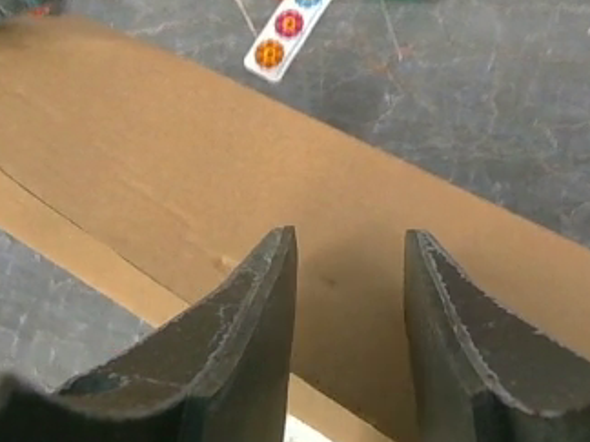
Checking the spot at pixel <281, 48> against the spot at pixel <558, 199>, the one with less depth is the spot at pixel <558, 199>.
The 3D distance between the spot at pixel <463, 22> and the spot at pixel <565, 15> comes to 54 millimetres.
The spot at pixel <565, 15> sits 356 millimetres from the camera.
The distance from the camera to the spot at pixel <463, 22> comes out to 375 millimetres.
